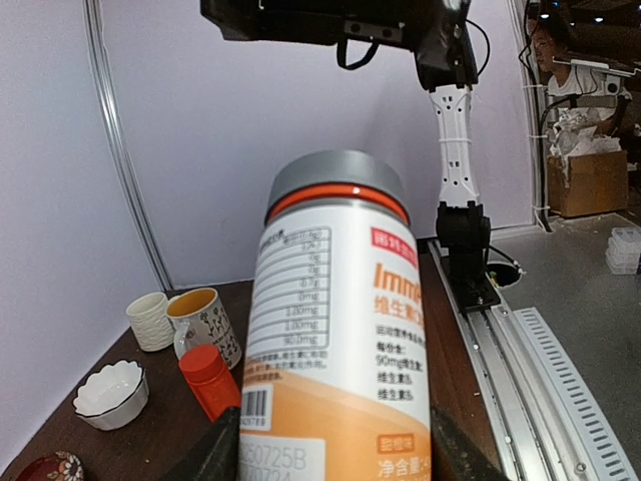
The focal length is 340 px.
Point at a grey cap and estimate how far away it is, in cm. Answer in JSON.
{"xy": [355, 167], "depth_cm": 10.0}
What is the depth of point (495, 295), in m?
0.50
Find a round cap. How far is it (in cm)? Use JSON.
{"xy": [201, 365], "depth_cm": 34.4}
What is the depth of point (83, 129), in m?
0.66
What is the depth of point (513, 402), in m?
0.32
